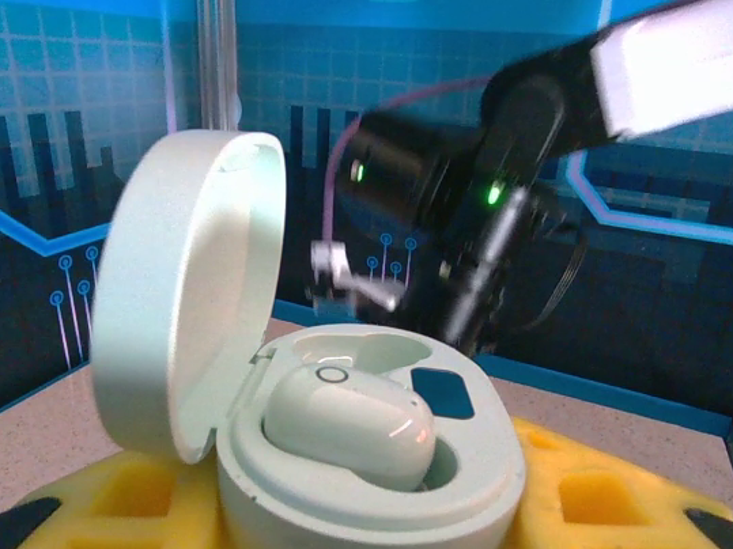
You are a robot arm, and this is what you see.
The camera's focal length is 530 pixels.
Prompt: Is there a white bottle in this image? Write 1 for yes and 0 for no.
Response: 0

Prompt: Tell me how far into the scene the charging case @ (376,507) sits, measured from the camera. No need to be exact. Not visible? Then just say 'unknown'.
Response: Roughly 62 mm

